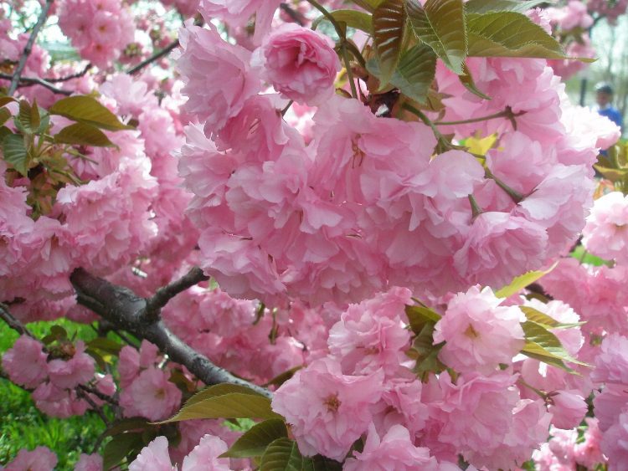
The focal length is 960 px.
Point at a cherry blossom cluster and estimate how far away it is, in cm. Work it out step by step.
Location: (369, 189)
Endpoints: (182, 162), (590, 192)
Apparent size = sqrt((590 - 182)**2 + (192 - 162)**2) = 409 px
Physical size ~ 18.5 cm
Depth = focal length * physical size / apparent size = 960 * 18.5 / 409 = 43.4 cm
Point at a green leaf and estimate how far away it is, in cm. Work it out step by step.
Location: (225, 405)
Endpoints: (158, 422), (270, 402)
Apparent size = sqrt((270 - 158)**2 + (422 - 402)**2) = 114 px
Physical size ~ 6.0 cm
Depth = focal length * physical size / apparent size = 960 * 6.0 / 114 = 50.5 cm
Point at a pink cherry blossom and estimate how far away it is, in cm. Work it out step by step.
Location: (327, 407)
Endpoints: (286, 420), (381, 390)
Apparent size = sqrt((381 - 286)**2 + (420 - 390)**2) = 100 px
Physical size ~ 5.0 cm
Depth = focal length * physical size / apparent size = 960 * 5.0 / 100 = 48.0 cm
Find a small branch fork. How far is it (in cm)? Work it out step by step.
Location: (150, 322)
Endpoints: (74, 270), (270, 396)
Apparent size = sqrt((270 - 74)**2 + (396 - 270)**2) = 233 px
Physical size ~ 17.1 cm
Depth = focal length * physical size / apparent size = 960 * 17.1 / 233 = 70.5 cm
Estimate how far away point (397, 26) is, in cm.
41.8
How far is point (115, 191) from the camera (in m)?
0.631
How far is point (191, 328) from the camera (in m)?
0.820
